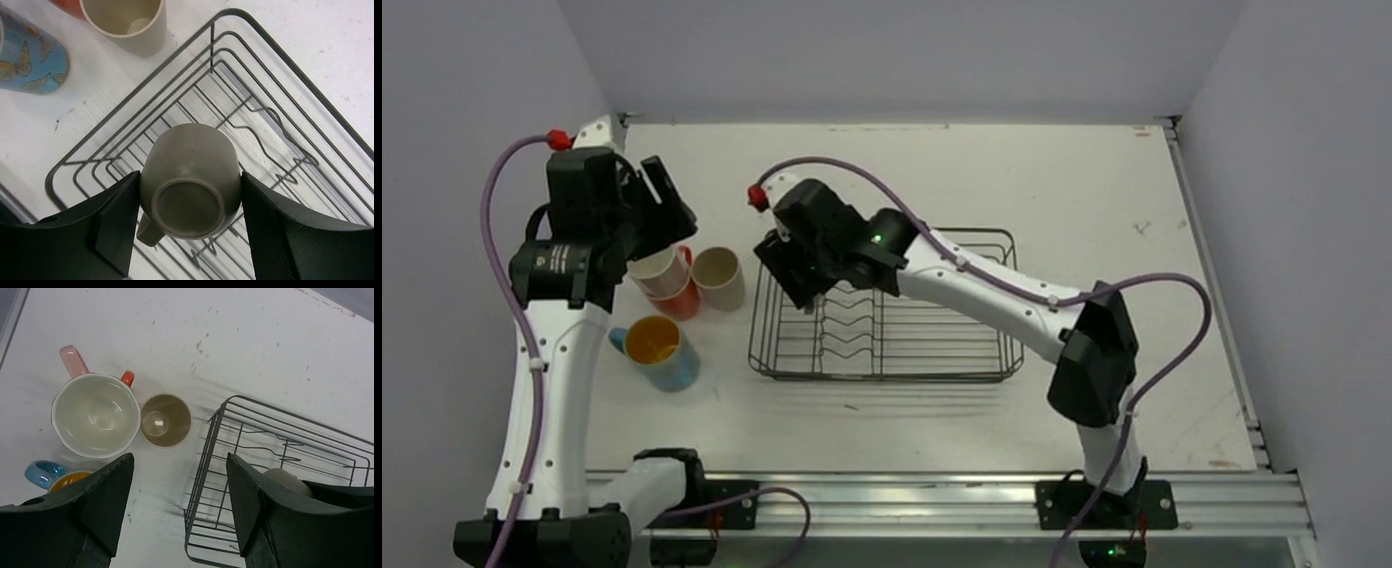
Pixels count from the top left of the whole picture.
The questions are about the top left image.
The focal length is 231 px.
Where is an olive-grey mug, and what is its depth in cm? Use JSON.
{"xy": [190, 175], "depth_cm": 10.9}
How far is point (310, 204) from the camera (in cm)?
32.4
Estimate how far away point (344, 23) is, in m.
0.300
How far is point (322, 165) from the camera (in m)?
0.319
